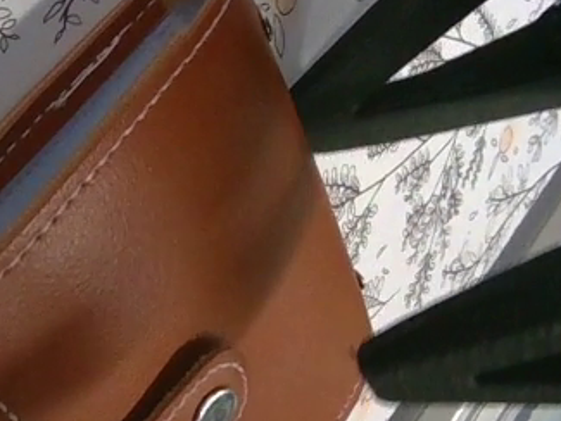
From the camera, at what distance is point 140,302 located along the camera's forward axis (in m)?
0.110

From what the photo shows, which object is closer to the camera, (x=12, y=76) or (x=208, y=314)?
(x=12, y=76)

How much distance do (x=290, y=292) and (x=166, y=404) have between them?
38 millimetres

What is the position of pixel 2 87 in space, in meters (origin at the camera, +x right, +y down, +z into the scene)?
(-0.040, -0.018, 0.101)

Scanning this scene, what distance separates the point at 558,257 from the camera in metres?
0.109

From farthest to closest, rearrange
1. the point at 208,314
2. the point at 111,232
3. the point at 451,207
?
the point at 451,207 > the point at 208,314 > the point at 111,232

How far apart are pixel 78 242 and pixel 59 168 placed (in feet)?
0.045

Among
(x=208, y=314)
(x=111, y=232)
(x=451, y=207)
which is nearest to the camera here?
(x=111, y=232)

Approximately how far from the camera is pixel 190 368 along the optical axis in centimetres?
12.2

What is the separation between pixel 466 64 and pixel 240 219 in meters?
0.066

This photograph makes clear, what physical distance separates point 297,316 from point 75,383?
5.7 centimetres

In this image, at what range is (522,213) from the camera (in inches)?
11.68

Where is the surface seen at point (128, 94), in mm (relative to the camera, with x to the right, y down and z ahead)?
(-21, -16, 102)

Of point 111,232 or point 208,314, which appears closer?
point 111,232

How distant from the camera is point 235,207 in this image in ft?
0.410

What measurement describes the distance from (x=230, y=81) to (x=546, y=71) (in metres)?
0.077

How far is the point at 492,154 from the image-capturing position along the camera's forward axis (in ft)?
0.853

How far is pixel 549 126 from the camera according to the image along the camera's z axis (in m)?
0.297

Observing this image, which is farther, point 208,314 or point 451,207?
point 451,207

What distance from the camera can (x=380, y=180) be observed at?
20.2cm

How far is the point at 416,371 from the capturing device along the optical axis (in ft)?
0.395

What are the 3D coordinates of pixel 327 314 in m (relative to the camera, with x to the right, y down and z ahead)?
(0.009, 0.022, 0.161)
